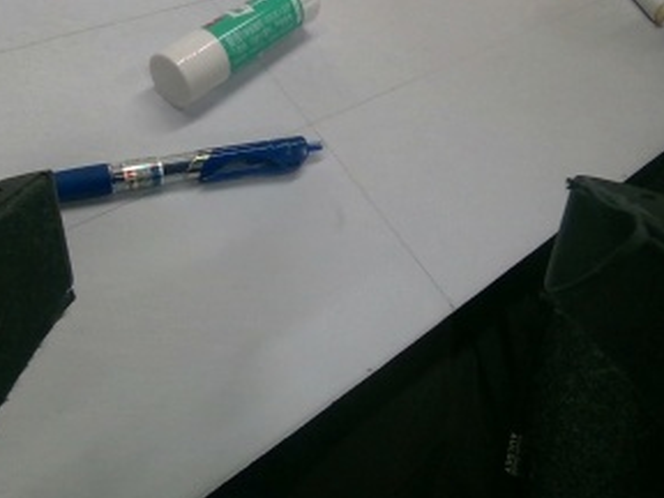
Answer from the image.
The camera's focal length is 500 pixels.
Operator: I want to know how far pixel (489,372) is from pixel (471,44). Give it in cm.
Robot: approximately 19.3 centimeters
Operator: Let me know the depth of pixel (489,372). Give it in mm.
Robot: approximately 295 millimeters
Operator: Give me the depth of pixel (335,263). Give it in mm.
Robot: approximately 212 millimeters
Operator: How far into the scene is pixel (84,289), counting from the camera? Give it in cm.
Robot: approximately 17.1 centimeters
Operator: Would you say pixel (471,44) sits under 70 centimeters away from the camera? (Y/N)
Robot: Y
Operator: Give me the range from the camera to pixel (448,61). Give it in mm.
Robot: approximately 296 millimeters
